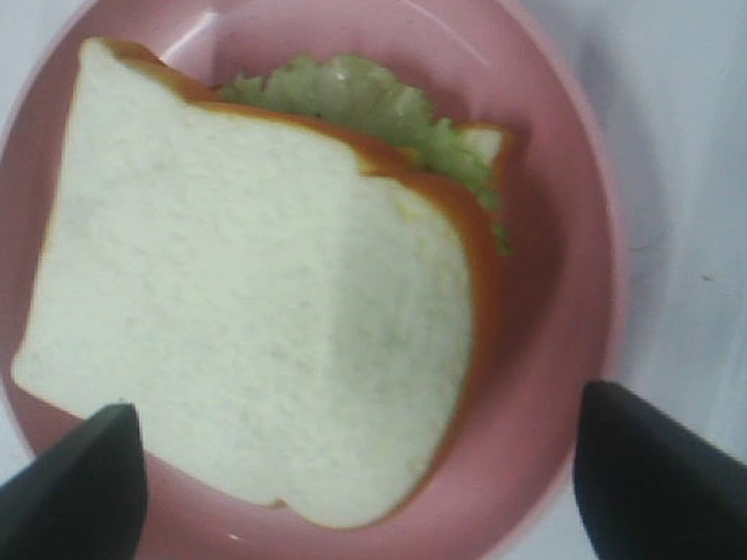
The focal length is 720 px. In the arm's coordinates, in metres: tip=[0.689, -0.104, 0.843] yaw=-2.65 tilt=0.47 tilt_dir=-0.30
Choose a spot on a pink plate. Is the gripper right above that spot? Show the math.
Pink plate: pixel (223, 7)
Spot straight below the gripper: (417, 383)
Error right in the picture ≈ -0.072 m
Error up in the picture ≈ 0.105 m
Picture right, in the arm's axes = (cos(yaw), sin(yaw)) = (cos(-2.65), sin(-2.65)) = (-0.882, -0.472)
Picture up, in the arm's axes = (-sin(yaw), cos(yaw)) = (0.472, -0.882)
Move = error right * picture right + error up * picture up = -0.072 * (-0.882, -0.472) + 0.105 * (0.472, -0.882) = (0.113, -0.059) m
Target = tip + move = (0.689, -0.104) + (0.113, -0.059) = (0.802, -0.163) m
Length of the move = sqrt(0.113^2 + (-0.059)^2) = 0.127 m
Lined up (within 0.02 m)? 0.127 >= 0.02, so no
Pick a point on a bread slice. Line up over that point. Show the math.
Bread slice: pixel (254, 277)
Spot straight below the gripper: (417, 383)
Error right in the picture ≈ -0.039 m
Error up in the picture ≈ 0.024 m
Picture right, in the arm's axes = (cos(yaw), sin(yaw)) = (cos(-2.65), sin(-2.65)) = (-0.882, -0.472)
Picture up, in the arm's axes = (-sin(yaw), cos(yaw)) = (0.472, -0.882)
Move = error right * picture right + error up * picture up = -0.039 * (-0.882, -0.472) + 0.024 * (0.472, -0.882) = (0.046, -0.003) m
Target = tip + move = (0.689, -0.104) + (0.046, -0.003) = (0.735, -0.107) m
Length of the move = sqrt(0.046^2 + (-0.003)^2) = 0.046 m
Lined up to begin with (within 0.02 m)? 0.046 >= 0.02, so no
